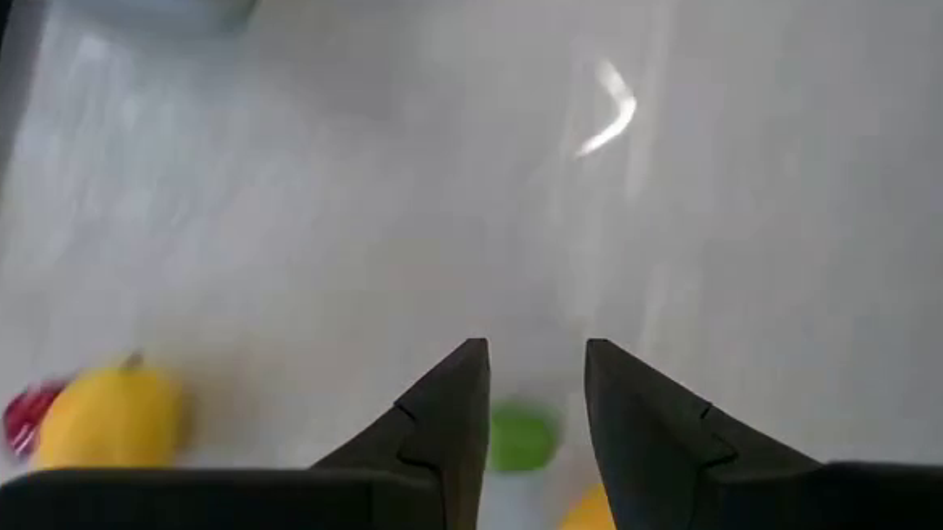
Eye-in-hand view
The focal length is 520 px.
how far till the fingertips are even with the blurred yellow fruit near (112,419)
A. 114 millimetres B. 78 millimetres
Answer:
B. 78 millimetres
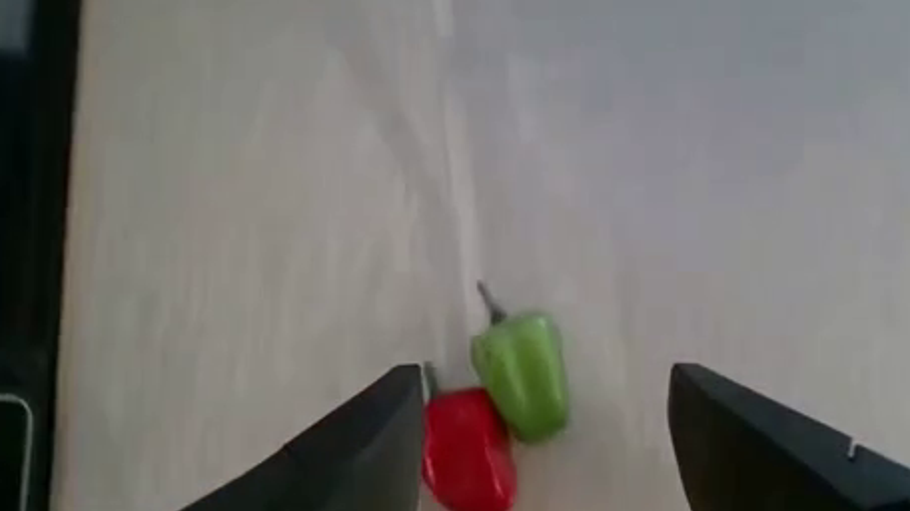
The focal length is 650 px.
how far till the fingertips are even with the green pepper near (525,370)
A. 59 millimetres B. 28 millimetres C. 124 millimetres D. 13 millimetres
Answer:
A. 59 millimetres
